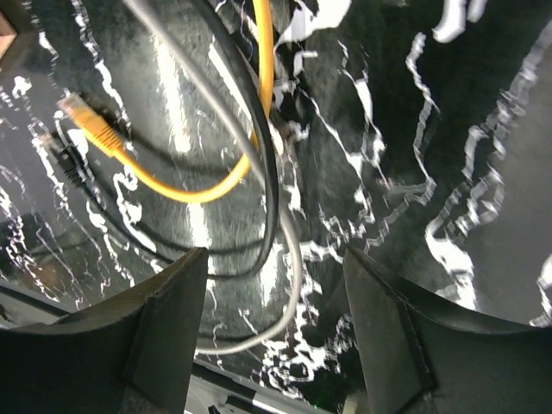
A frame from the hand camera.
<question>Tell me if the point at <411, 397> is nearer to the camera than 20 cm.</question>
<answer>yes</answer>
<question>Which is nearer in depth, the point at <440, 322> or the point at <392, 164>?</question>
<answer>the point at <440, 322></answer>
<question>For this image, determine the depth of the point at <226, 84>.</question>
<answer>16.4 cm</answer>
